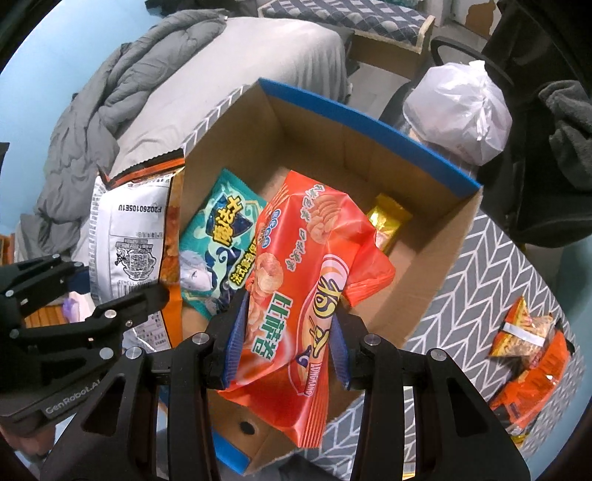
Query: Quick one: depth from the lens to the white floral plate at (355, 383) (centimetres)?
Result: No white floral plate in view
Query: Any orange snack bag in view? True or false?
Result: True
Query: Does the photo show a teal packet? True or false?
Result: True
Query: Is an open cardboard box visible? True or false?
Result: True
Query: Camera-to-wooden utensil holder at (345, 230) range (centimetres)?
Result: No wooden utensil holder in this image
